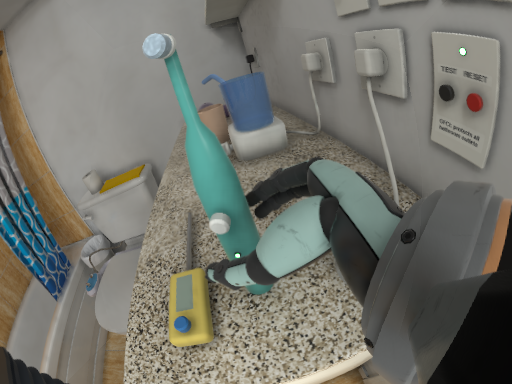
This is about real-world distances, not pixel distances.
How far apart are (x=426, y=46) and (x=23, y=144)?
1691 mm

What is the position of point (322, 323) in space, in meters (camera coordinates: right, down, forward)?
(0.054, 0.107, 0.142)

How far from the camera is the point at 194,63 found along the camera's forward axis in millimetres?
819

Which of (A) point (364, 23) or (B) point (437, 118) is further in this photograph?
(A) point (364, 23)

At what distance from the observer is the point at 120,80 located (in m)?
0.760

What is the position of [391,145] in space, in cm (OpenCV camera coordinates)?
(19.1, -6.5, 25.0)

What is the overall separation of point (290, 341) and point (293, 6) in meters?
0.538

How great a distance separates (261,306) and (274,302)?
0.012 meters

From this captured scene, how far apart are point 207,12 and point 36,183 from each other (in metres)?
1.411

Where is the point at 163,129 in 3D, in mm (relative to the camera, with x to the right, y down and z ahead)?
(-458, -310, 947)

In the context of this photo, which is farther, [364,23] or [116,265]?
[116,265]

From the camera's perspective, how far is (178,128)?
96.4 centimetres

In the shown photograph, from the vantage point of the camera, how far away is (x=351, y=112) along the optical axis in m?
0.317

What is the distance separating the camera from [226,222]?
0.383 ft

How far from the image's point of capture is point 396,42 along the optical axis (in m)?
0.153

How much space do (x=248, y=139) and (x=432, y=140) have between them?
0.978 feet

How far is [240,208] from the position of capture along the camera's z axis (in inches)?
5.03

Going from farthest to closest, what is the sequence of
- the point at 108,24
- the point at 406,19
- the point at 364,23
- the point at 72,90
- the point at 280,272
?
the point at 72,90 → the point at 108,24 → the point at 364,23 → the point at 406,19 → the point at 280,272

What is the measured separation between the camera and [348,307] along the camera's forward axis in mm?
147

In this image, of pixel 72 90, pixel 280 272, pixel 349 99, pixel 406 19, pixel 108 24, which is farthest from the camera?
pixel 72 90

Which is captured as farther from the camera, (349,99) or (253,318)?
(349,99)

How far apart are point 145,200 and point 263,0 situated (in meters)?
0.930

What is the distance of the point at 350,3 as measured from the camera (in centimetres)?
18.0
